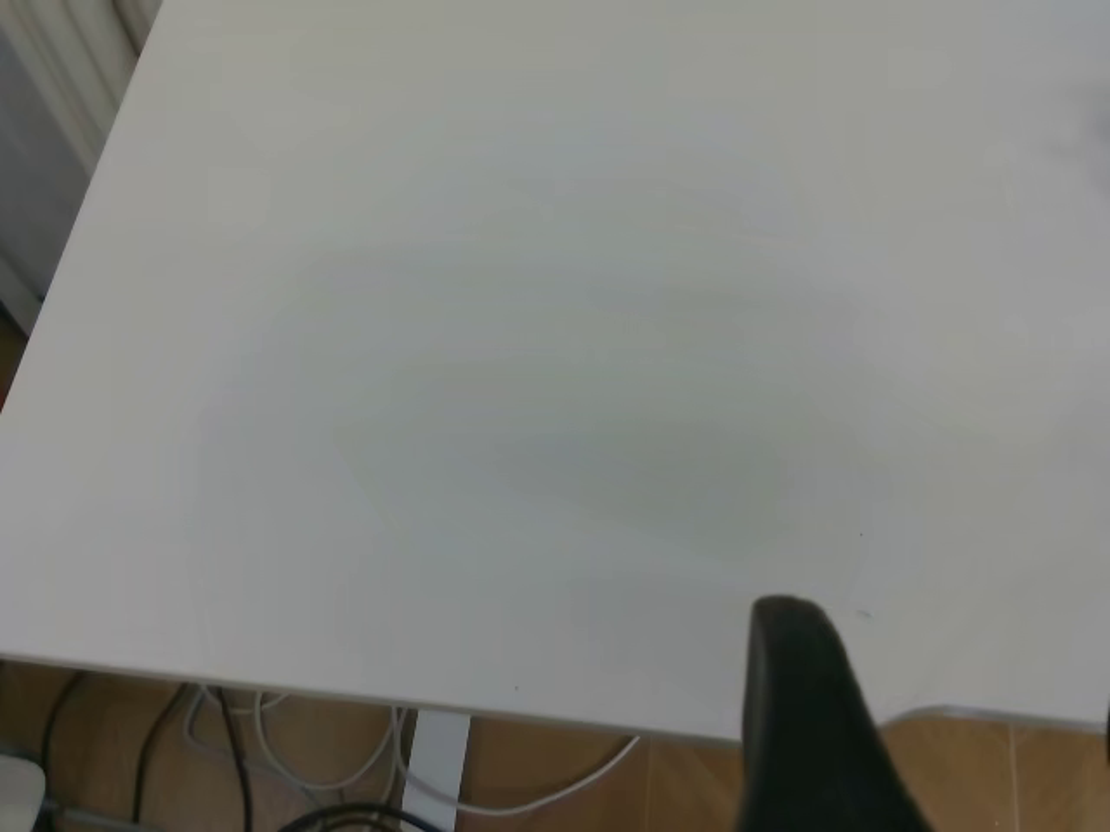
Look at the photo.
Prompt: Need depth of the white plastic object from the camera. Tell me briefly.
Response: About 122 centimeters.

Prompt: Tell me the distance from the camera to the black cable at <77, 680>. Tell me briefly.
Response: It's about 130 centimeters away.

